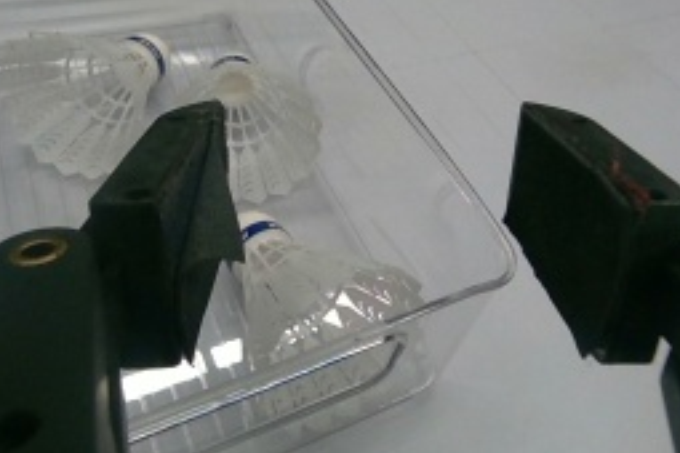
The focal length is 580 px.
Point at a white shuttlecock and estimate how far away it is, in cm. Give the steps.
Location: (73, 83)
Edge pixels: (80, 38), (80, 174)
Span in the image = 174 − 38 = 136 px
Physical span ≈ 5.9 cm
Distance = focal length × physical span ÷ span in the image = 580 × 5.9 ÷ 136 = 25.2 cm
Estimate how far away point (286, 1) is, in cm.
26.8
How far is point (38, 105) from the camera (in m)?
0.252
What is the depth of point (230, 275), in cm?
23.2
